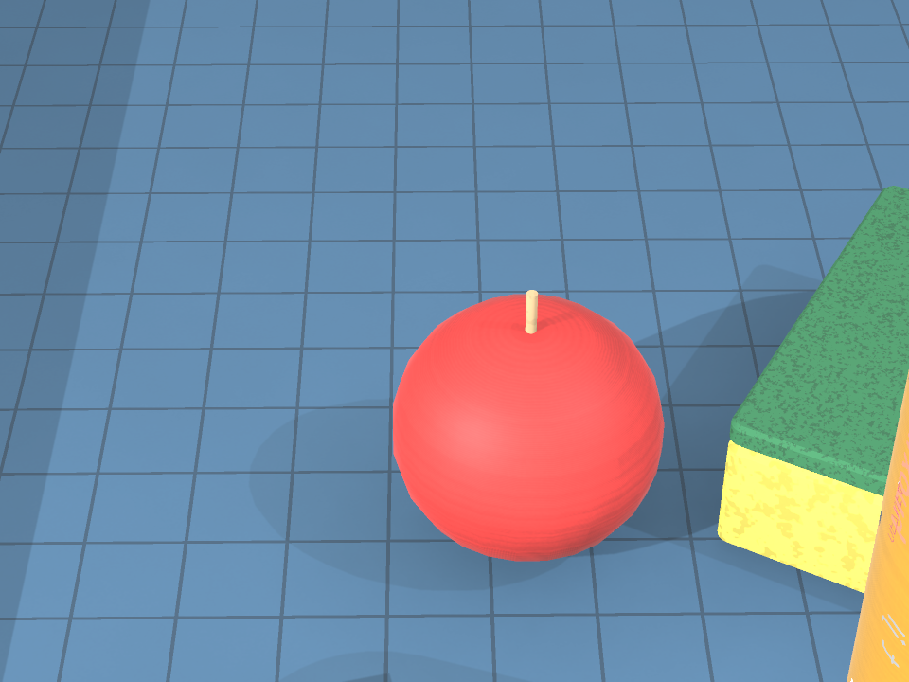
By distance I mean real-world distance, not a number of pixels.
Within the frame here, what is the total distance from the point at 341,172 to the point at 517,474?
0.597 ft

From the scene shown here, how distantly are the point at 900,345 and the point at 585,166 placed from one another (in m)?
0.15

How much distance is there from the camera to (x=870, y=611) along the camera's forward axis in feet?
1.08

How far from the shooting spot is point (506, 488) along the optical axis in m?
0.41

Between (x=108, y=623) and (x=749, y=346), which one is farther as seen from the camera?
(x=749, y=346)

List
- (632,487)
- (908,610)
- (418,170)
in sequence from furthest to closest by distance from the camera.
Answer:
1. (418,170)
2. (632,487)
3. (908,610)

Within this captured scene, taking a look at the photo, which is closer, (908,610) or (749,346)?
(908,610)

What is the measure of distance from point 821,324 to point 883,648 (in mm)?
144

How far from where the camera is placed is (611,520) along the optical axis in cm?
42.6

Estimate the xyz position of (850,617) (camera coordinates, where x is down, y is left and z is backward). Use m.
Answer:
(0.062, -0.089, -0.435)

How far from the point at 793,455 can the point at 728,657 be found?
47 mm

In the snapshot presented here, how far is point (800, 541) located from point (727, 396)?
63 millimetres

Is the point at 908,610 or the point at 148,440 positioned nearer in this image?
the point at 908,610

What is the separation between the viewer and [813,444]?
42.4cm

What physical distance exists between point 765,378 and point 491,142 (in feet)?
0.55

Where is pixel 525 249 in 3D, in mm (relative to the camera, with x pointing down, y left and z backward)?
(-25, -20, -541)

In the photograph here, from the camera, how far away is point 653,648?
1.402ft

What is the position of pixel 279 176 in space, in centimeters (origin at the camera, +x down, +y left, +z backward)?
(-4.8, 5.1, -56.8)

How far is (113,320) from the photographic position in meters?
0.52

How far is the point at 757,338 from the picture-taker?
511 millimetres

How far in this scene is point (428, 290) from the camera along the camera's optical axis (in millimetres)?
526

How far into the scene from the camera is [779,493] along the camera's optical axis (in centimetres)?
43.3

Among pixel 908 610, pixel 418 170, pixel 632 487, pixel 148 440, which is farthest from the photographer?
pixel 418 170
